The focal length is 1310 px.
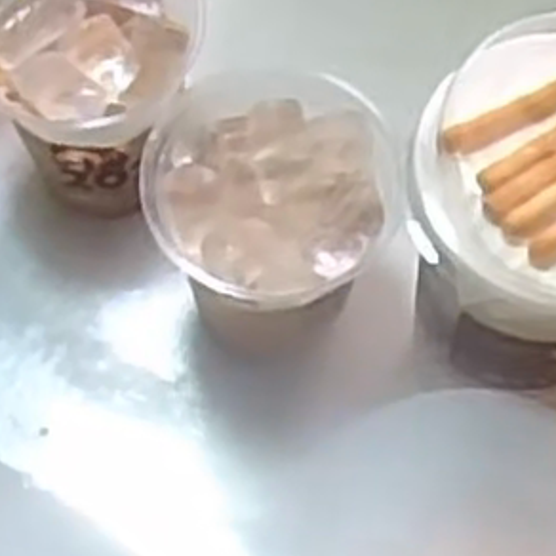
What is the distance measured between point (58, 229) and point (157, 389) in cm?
8.2

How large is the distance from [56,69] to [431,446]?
0.200 metres

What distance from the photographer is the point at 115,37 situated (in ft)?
1.600

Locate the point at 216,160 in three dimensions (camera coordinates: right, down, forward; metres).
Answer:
(-0.022, -0.042, 0.473)

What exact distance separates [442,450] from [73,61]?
200 mm

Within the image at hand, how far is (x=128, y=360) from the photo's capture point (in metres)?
0.530

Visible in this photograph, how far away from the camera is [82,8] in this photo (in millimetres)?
492

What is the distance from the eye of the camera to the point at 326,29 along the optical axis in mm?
590

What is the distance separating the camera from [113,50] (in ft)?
1.599

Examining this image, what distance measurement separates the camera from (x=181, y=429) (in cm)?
52.4

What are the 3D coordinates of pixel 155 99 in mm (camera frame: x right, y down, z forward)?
(-45, -66, 483)

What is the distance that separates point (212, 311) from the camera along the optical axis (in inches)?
20.85

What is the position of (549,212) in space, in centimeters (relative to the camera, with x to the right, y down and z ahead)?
(7.8, -1.9, 38.5)

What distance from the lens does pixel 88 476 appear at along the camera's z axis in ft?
1.696

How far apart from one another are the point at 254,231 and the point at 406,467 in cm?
10.3

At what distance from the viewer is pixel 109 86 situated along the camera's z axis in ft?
1.607
